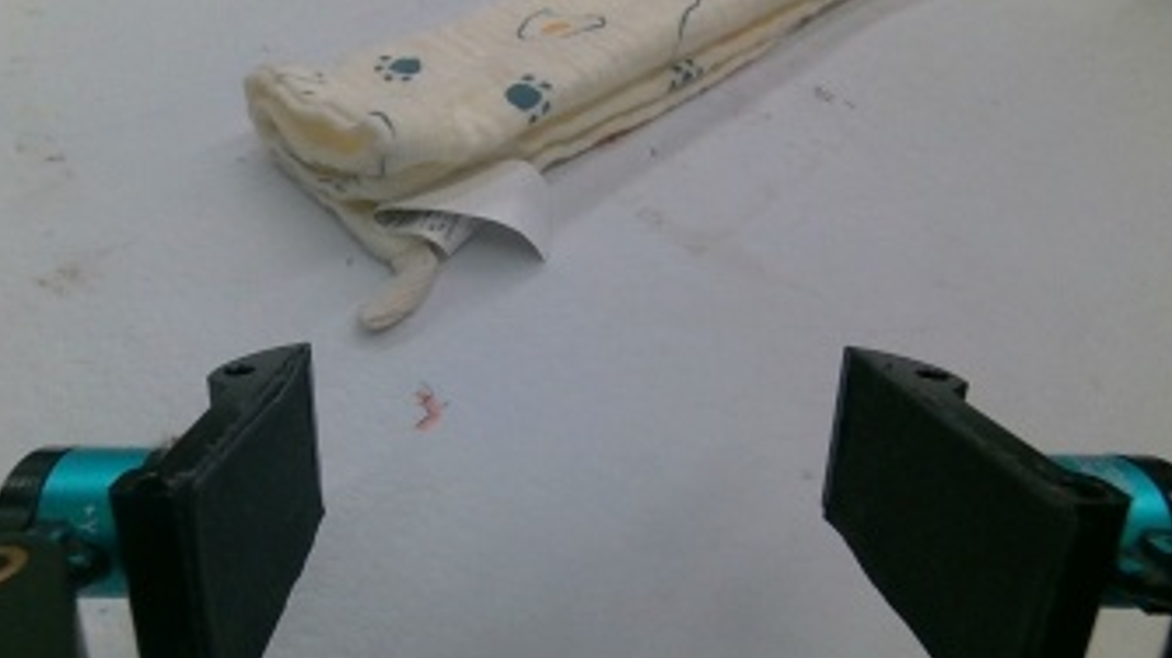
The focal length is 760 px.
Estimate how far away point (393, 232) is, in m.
0.20
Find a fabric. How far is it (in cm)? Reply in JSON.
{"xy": [565, 64], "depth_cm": 22.6}
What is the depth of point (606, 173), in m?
0.24
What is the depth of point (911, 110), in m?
0.27
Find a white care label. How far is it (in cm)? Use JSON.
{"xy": [498, 194], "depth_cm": 20.9}
